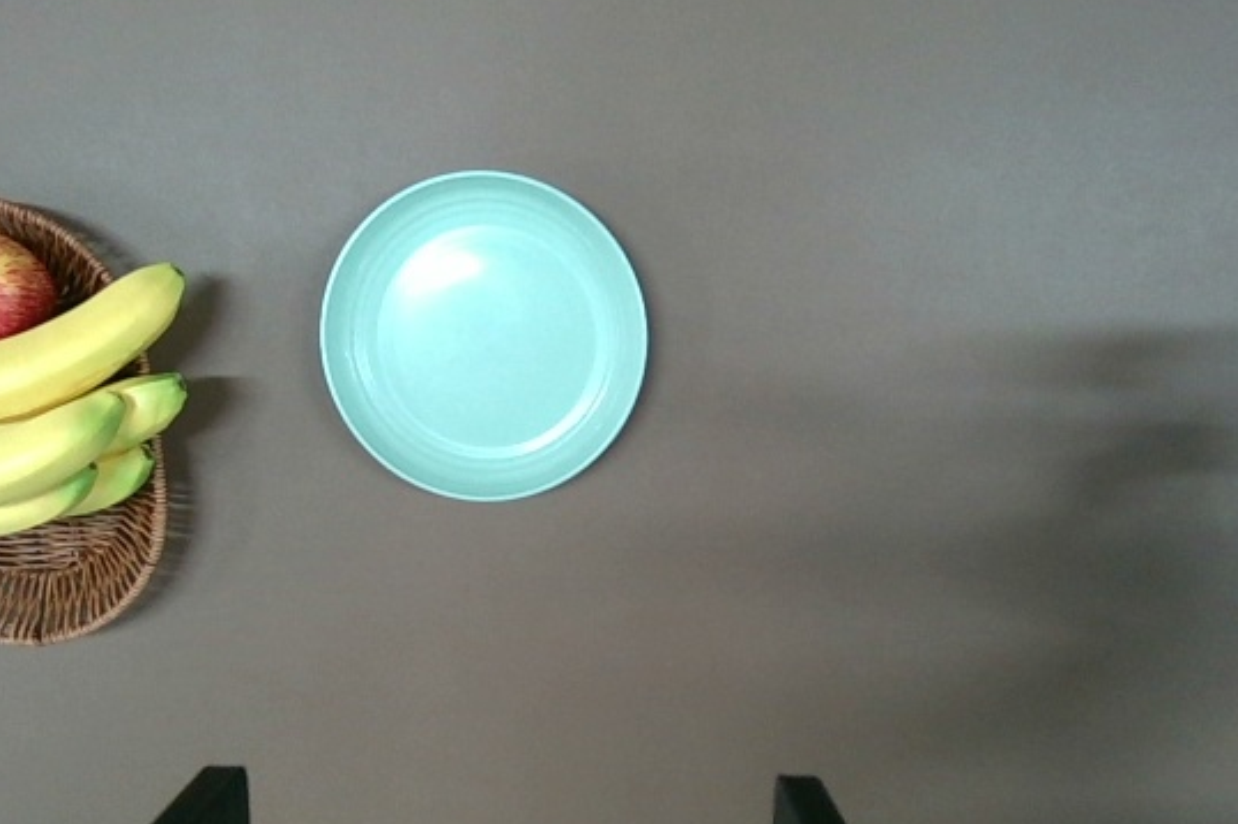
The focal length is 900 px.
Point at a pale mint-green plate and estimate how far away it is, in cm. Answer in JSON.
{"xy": [486, 334], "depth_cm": 55.8}
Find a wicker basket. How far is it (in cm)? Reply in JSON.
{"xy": [24, 583], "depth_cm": 58.8}
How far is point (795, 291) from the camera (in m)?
0.558
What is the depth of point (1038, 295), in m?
0.560
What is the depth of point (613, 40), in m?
0.524
